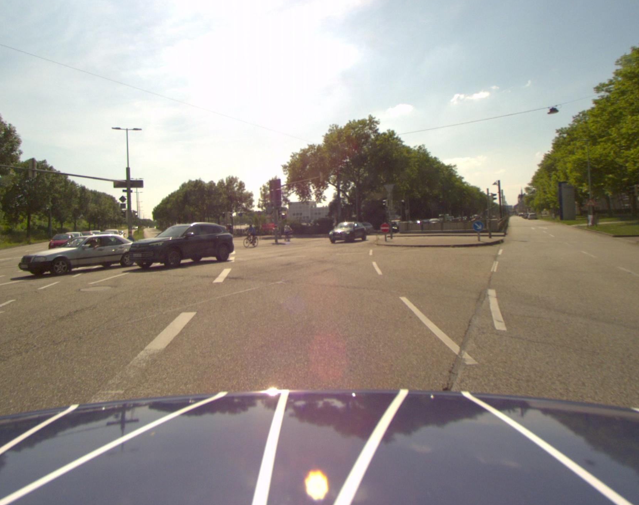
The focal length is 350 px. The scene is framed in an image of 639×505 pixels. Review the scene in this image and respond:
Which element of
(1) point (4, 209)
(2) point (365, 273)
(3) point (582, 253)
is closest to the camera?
(2) point (365, 273)

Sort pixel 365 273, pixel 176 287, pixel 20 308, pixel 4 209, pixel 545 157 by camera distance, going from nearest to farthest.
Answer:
pixel 20 308 < pixel 176 287 < pixel 365 273 < pixel 4 209 < pixel 545 157

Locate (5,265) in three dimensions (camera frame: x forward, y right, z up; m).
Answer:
(17.97, -17.45, -0.74)

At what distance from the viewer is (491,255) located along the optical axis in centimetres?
1697

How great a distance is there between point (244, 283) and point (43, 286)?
6.28 metres

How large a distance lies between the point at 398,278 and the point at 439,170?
250ft

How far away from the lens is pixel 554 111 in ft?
76.2

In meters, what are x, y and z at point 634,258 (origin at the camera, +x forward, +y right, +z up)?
(15.28, 12.29, -0.14)

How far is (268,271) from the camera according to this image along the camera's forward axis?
1147cm

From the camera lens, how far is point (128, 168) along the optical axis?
81.0 feet

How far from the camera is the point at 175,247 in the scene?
40.5ft

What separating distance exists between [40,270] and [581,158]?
47515 millimetres

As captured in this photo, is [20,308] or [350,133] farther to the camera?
[350,133]

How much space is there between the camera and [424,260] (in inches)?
571

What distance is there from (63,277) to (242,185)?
46.2 m

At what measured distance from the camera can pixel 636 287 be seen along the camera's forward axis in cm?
929

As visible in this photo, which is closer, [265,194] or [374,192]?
[265,194]

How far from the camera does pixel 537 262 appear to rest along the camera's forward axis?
46.7 ft

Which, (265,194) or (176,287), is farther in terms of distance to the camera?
(265,194)

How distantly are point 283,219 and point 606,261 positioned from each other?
40398 mm

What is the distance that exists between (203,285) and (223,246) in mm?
6399

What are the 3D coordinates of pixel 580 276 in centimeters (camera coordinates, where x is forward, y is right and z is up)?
(1066, 715, -60)

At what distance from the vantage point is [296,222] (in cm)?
5177
